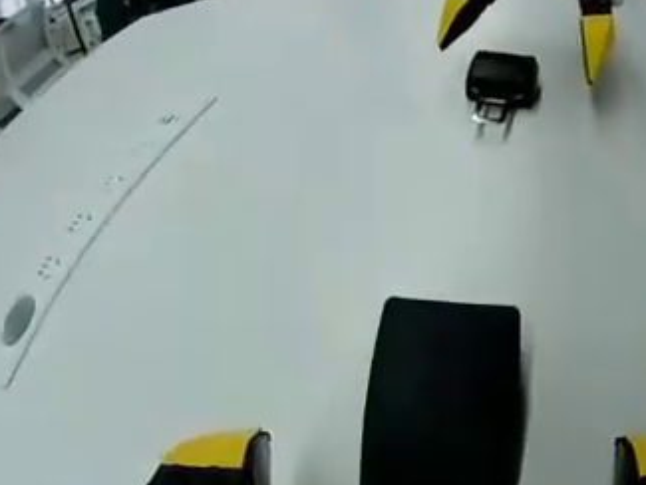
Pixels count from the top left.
Prompt: Is the surface at x=94, y=124 more remote from the camera than the surface at x=317, y=185?
Response: Yes.

Prompt: please estimate depth for the surface at x=579, y=346
Reply in plain English.
Response: The surface at x=579, y=346 lies at roughly 14.2 cm from the camera.

Prompt: Is the surface at x=545, y=348 nearer than 12 cm to the camera or not?
Response: No.

Prompt: How far away from the viewer does the surface at x=476, y=338 sit? Reply in plain English.
Response: The surface at x=476, y=338 lies at roughly 12.8 cm from the camera.

